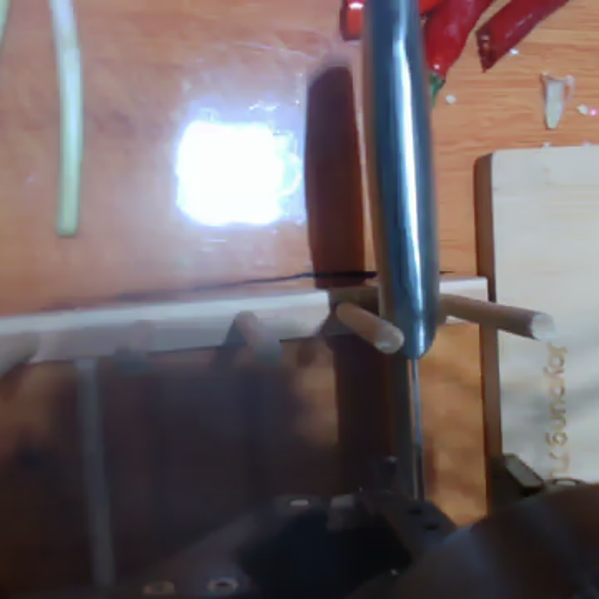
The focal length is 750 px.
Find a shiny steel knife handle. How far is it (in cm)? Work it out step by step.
Location: (396, 110)
Opposite edges: (370, 180), (433, 177)
Size in the image = √((433 − 370)² + (180 − 177)²) = 63 px
True size ≈ 1.8 cm
Distance from the camera = focal length × true size / size in the image = 750 × 1.8 / 63 = 21.4 cm
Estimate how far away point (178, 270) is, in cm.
29.3
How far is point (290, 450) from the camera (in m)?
0.30
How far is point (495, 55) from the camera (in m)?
0.31
